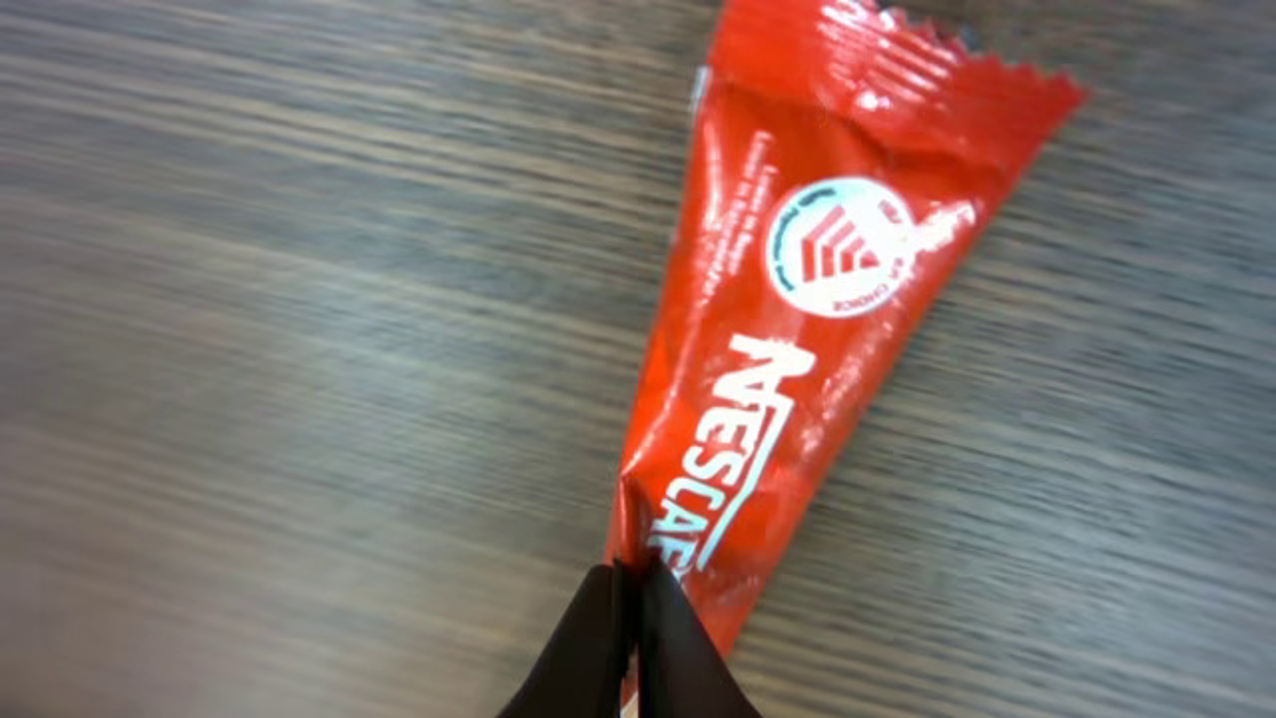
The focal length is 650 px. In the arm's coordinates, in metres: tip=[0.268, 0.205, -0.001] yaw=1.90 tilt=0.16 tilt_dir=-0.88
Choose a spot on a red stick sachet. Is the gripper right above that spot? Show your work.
Red stick sachet: at (870, 132)
Where the gripper would land: (644, 528)
Error right in the image ≈ 0.024 m
Error up in the image ≈ 0.065 m
Image right, in the arm's axes = (cos(yaw), sin(yaw)) = (cos(1.90), sin(1.90)) = (-0.323, 0.946)
Image up, in the arm's axes = (-sin(yaw), cos(yaw)) = (-0.946, -0.323)
Move = error right × image right + error up × image up = 0.024 × (-0.323, 0.946) + 0.065 × (-0.946, -0.323) = (-0.069, 0.002) m
New position = tip + move = (0.268, 0.205) + (-0.069, 0.002) = (0.199, 0.207) m
Length of the move = √((-0.069)² + 0.002²) = 0.069 m
Lined up (within 0.02 m)? 0.069 ≥ 0.02, so no
